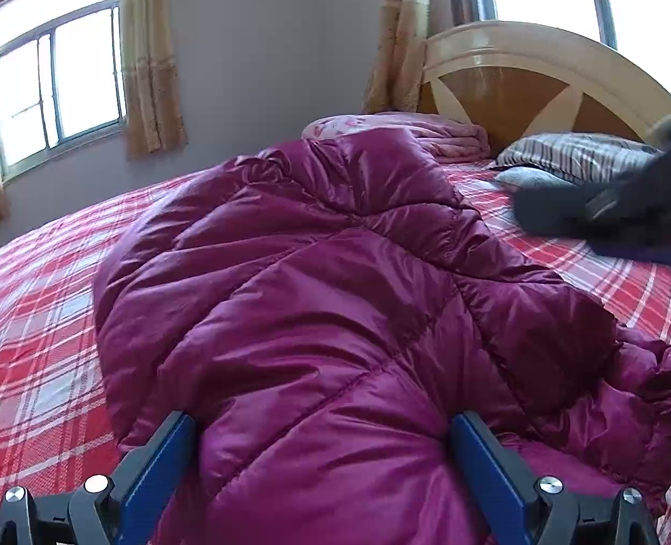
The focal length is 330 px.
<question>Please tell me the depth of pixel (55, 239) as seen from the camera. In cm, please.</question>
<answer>About 62.7 cm.</answer>
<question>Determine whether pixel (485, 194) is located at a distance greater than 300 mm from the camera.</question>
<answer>Yes.</answer>
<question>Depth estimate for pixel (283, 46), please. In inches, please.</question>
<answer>About 70.4 in.</answer>
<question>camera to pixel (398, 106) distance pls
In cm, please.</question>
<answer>About 135.7 cm.</answer>
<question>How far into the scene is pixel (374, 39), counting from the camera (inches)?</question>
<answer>About 56.4 in.</answer>
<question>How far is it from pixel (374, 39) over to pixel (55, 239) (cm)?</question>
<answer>About 166.7 cm.</answer>
